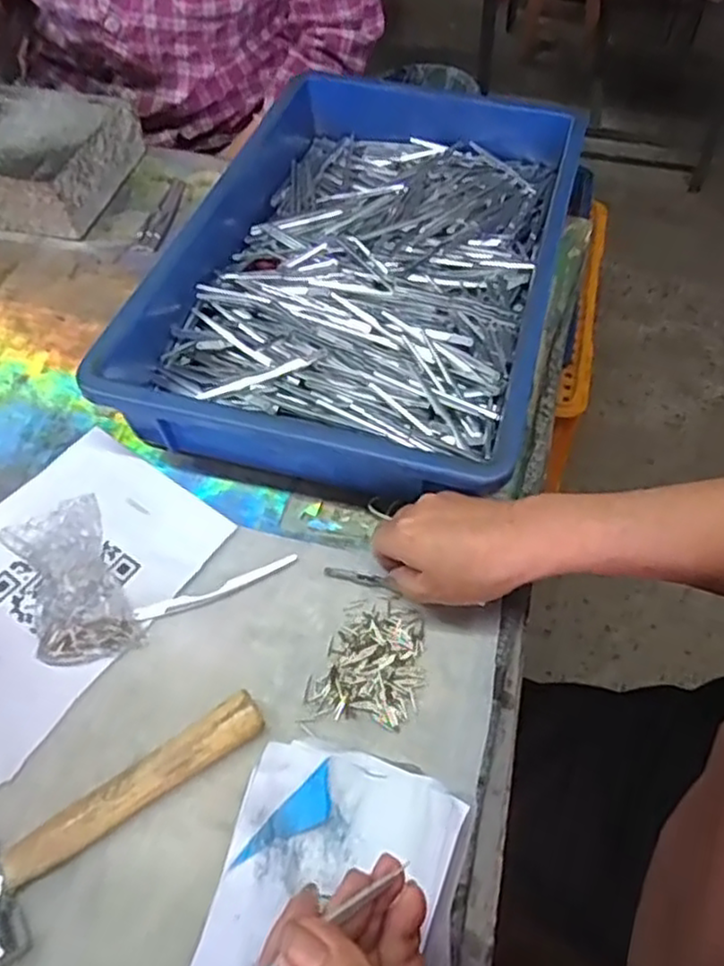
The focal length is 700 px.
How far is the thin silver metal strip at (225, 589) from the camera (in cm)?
45.2
